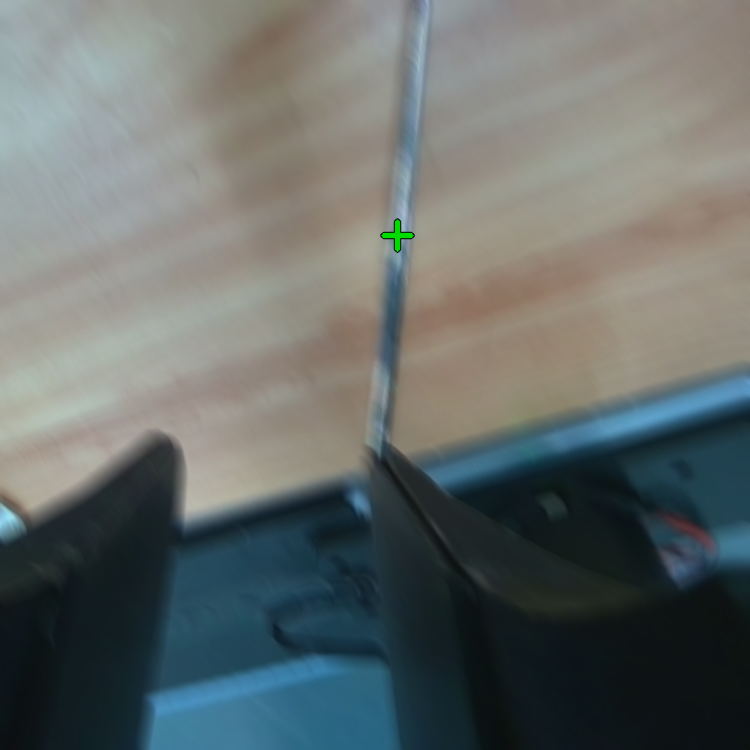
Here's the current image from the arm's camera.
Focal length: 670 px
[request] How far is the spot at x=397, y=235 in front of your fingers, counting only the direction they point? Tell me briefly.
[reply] Approximately 7.4cm.
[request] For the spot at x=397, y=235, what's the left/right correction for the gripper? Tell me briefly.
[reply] Roughly 3.6cm to the right.
